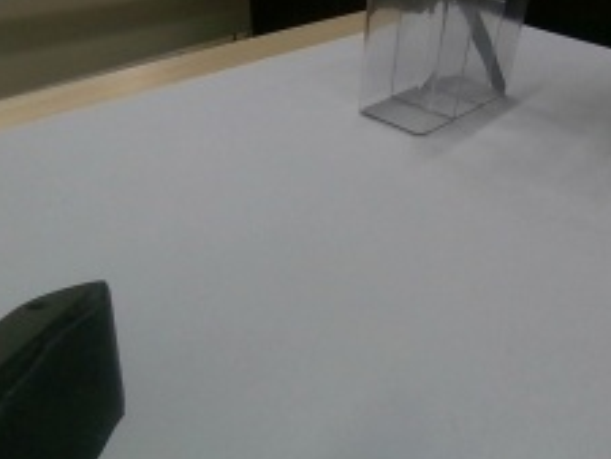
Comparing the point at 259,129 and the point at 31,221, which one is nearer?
the point at 31,221

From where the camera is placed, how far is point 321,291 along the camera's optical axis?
26.9 centimetres

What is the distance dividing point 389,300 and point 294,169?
12.7 centimetres

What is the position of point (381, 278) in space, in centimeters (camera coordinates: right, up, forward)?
(3.7, -2.3, 27.9)

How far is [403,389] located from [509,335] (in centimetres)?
5.9

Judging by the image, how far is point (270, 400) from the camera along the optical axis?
217 mm

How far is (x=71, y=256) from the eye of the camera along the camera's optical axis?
285mm

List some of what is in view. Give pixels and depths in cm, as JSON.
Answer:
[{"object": "organizer", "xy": [441, 47], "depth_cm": 37.9}]

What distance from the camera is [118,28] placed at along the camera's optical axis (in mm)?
1639

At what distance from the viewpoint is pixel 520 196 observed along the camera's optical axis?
347 millimetres

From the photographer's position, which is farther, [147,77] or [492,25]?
[147,77]

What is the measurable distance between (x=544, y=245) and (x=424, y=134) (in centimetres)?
13.7

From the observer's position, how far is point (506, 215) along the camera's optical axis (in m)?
0.33

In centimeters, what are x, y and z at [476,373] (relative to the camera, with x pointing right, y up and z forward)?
(6.9, -5.8, 23.1)

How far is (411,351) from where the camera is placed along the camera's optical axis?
0.24 meters

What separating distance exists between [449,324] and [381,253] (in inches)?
2.25

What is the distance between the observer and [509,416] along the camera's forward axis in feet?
0.70

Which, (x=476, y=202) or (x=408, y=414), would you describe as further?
(x=476, y=202)
